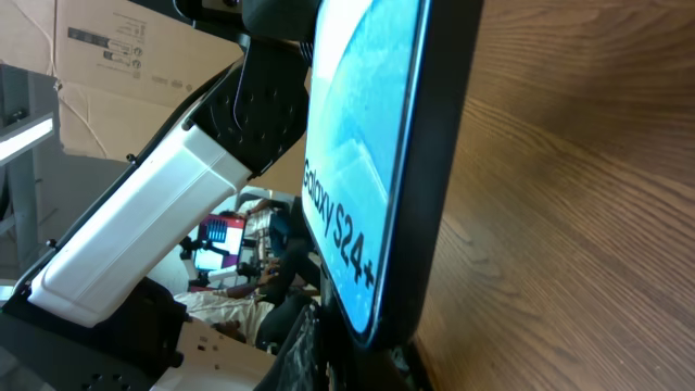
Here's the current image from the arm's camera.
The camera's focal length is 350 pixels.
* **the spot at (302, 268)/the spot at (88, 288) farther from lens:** The spot at (302, 268).
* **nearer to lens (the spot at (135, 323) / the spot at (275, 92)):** The spot at (275, 92).
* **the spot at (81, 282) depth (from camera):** 25.0 centimeters.
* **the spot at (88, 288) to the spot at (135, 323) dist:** 5.7 centimeters.
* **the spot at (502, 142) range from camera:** 44.5 centimeters.
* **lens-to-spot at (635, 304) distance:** 27.1 centimeters.
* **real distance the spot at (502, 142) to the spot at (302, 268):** 184.9 centimeters.
